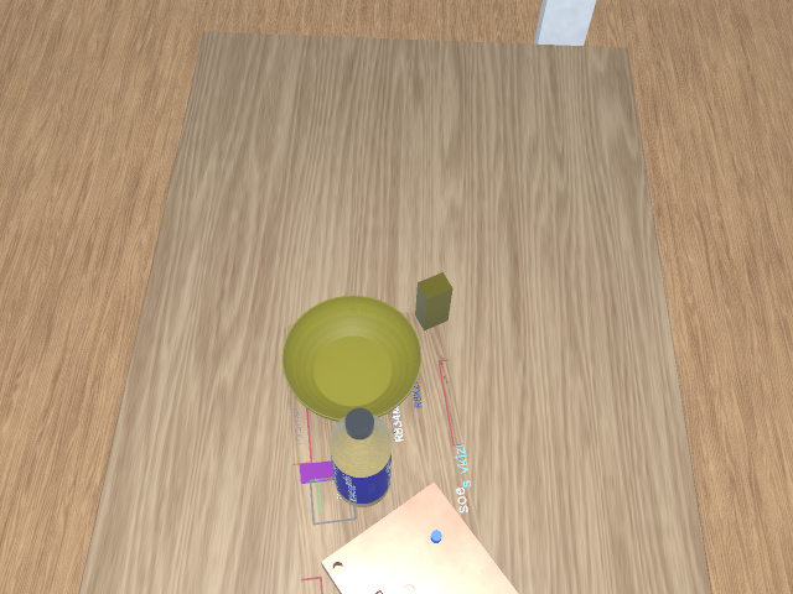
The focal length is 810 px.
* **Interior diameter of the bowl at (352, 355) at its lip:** 173 mm
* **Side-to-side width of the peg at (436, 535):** 12 mm
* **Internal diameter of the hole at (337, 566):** 12 mm
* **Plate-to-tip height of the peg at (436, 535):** 12 mm
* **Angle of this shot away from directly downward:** 30°
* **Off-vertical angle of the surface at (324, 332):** 53°
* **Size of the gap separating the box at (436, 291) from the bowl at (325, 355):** 24 mm
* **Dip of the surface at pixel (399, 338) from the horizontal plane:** 44°
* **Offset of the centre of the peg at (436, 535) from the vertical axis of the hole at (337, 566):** 116 mm
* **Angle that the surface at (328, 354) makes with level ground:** 1°
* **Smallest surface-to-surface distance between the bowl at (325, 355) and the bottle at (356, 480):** 24 mm
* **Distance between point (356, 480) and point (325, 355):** 228 mm
